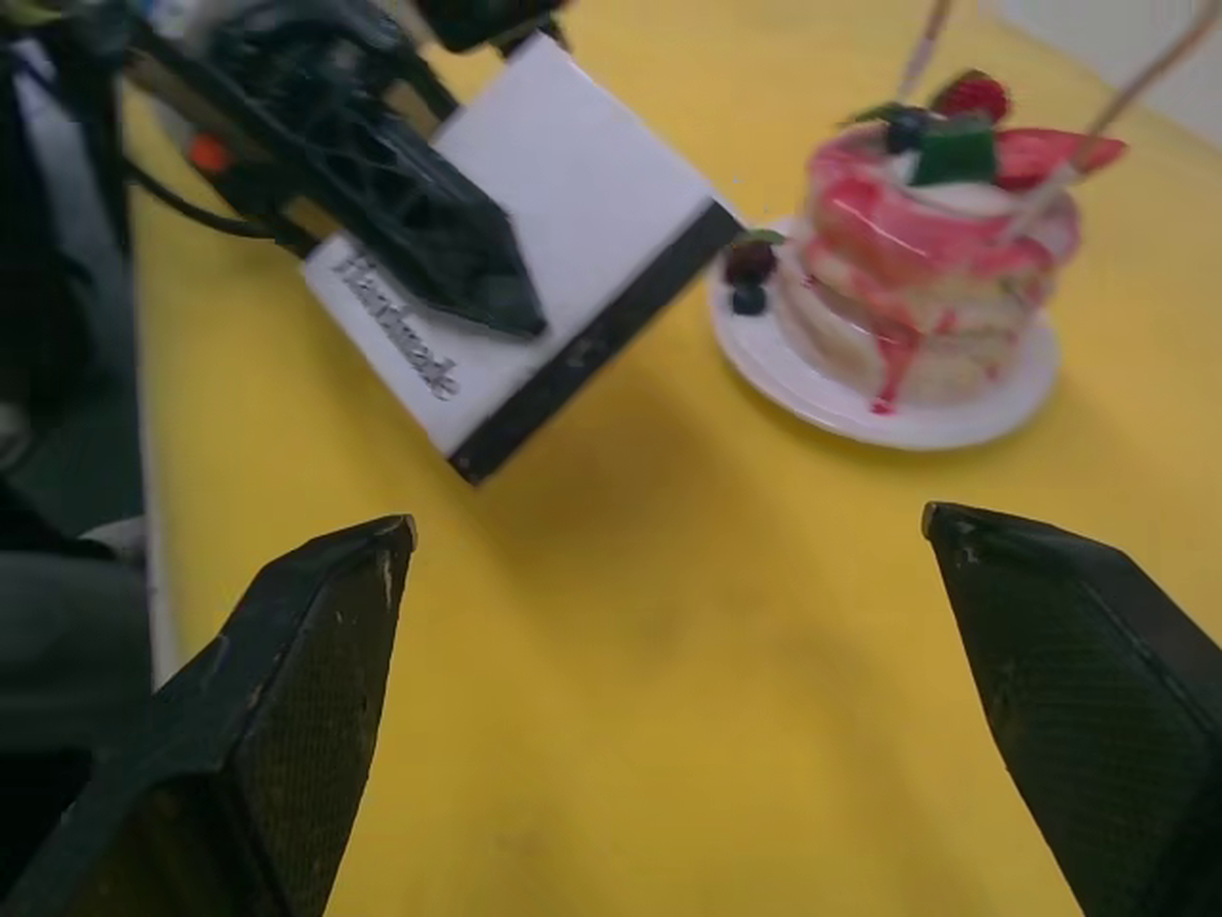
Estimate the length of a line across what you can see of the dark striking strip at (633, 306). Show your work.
Actual size ≈ 8.1 cm
Edges: (461, 472), (730, 214)
Apparent size = √((730 - 461)² + (472 - 214)²) = 373 px
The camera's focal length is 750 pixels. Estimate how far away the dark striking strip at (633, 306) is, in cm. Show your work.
Depth = focal length · actual size / apparent size = 750 · 8.1 / 373 = 16.3 cm
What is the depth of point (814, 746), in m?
0.174
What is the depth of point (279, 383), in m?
0.236
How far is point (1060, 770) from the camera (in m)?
0.074
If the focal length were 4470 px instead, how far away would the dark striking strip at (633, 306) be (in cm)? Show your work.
Depth = focal length · actual size / apparent size = 4470 · 8.1 / 373 = 97.1 cm
